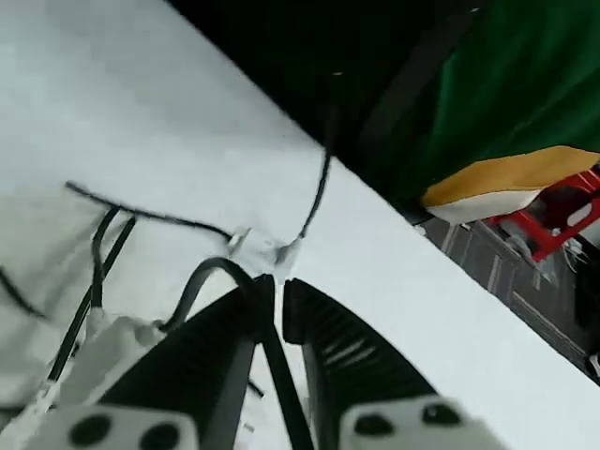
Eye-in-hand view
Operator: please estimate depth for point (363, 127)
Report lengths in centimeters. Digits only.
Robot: 42.8
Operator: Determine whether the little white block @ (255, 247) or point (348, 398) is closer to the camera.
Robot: point (348, 398)
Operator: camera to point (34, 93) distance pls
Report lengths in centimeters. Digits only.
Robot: 34.9
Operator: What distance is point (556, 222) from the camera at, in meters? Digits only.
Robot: 2.173
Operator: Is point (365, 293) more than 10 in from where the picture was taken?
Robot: yes
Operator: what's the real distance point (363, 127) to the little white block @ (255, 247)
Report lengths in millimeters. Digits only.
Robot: 175
